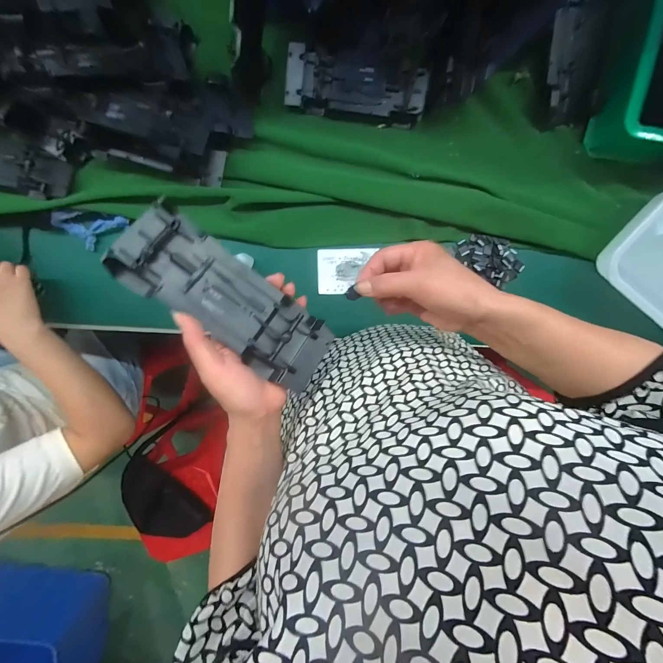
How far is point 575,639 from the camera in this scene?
0.12m

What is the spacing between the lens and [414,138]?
1.448ft

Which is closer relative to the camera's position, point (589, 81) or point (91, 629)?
point (589, 81)

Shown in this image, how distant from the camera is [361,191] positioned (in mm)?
468

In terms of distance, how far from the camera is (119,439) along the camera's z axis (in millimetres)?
487

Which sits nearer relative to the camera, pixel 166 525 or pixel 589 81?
pixel 589 81

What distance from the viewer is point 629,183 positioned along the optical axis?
42.3cm

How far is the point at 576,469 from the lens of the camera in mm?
156

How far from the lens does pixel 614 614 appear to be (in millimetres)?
121

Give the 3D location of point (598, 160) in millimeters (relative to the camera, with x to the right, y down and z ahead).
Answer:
(381, -244, 427)

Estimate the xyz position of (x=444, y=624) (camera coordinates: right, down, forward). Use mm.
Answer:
(51, 133, 135)

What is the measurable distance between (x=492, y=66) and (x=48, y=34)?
537mm

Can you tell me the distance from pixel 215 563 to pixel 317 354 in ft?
0.74

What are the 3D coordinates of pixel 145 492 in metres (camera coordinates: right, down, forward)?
(-0.501, 0.436, 0.807)

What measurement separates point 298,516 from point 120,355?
2.369 ft

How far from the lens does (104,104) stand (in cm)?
37.6

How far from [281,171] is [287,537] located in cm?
46.5

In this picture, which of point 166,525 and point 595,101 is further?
point 166,525

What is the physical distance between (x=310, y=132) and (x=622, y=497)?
1.664ft

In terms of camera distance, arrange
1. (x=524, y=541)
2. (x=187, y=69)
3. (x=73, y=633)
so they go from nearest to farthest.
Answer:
(x=524, y=541), (x=187, y=69), (x=73, y=633)

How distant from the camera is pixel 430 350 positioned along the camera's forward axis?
1.025 ft

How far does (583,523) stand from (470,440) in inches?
2.29

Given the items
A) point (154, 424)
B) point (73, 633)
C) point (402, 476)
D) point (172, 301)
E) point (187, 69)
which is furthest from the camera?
point (73, 633)
